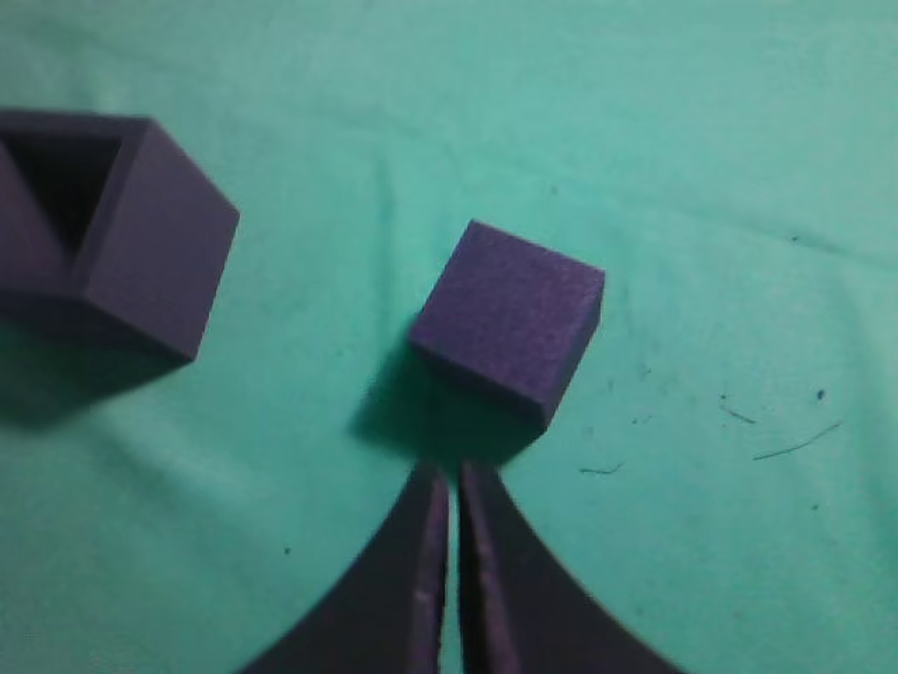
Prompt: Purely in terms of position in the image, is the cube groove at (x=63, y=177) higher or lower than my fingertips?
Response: higher

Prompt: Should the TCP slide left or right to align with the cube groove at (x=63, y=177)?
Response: left

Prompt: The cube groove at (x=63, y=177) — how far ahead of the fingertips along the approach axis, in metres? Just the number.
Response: 0.202

